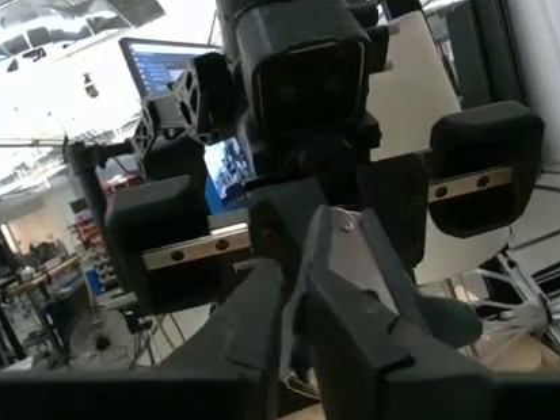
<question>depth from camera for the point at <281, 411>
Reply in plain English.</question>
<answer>Around 62.5 centimeters.</answer>
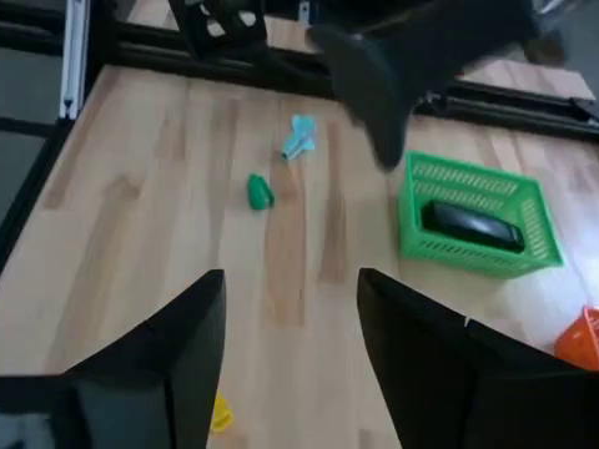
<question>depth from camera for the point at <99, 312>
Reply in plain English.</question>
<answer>Around 33.3 centimeters.</answer>
